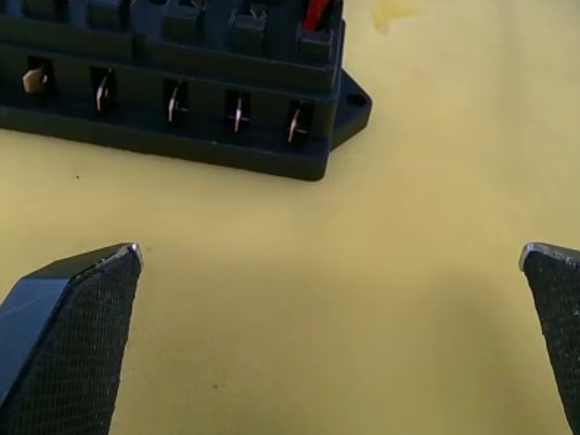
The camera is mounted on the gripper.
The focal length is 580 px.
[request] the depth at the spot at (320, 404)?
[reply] 4.5 inches.
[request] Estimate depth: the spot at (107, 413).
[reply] 3.4 inches.
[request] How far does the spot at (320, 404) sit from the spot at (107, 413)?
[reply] 1.7 inches.
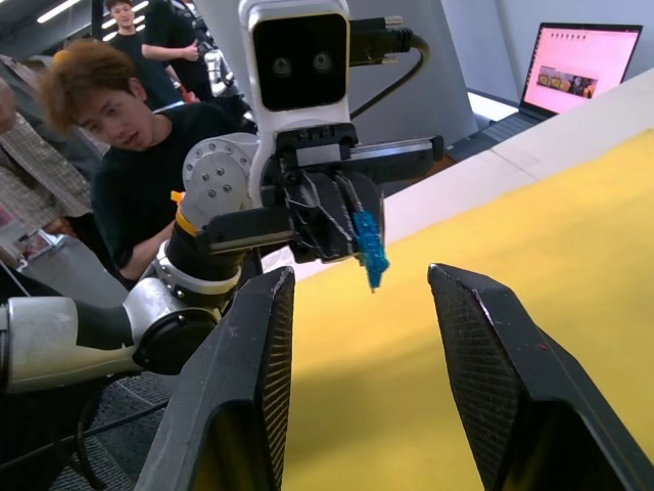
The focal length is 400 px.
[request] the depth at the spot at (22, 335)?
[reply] 10.4 inches.
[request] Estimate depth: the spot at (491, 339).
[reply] 2.6 inches.
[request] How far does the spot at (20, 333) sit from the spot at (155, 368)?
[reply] 3.8 inches.
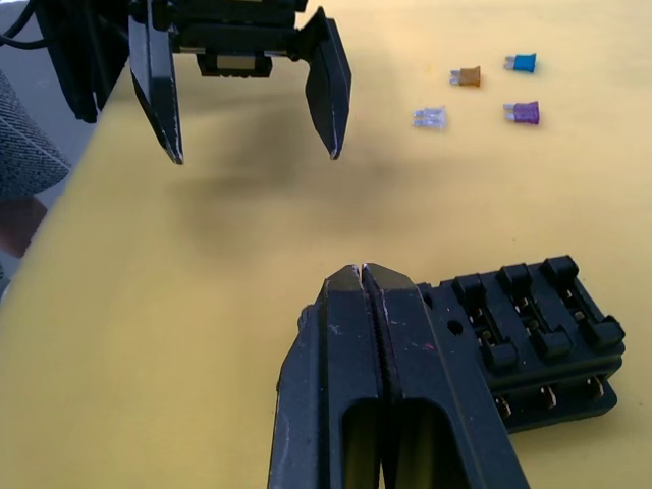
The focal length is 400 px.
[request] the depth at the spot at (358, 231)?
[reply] 7.3 inches.
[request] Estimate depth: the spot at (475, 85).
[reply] 10.5 inches.
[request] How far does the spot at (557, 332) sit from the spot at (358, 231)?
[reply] 3.7 inches.
